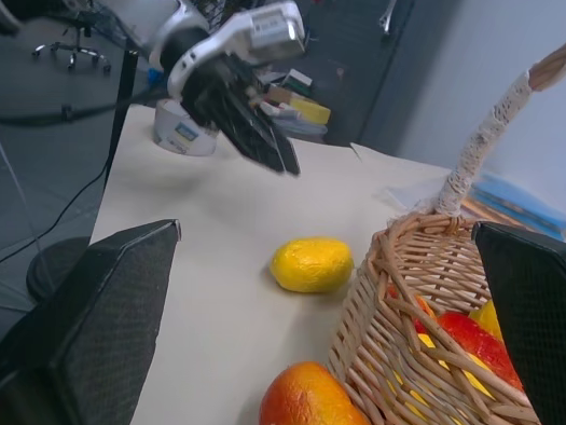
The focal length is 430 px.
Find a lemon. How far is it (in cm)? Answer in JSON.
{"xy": [315, 264], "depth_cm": 33.6}
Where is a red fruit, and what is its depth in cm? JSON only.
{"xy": [464, 329], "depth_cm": 29.0}
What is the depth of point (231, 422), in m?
0.233
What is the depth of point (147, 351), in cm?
8.0
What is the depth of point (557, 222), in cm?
65.5
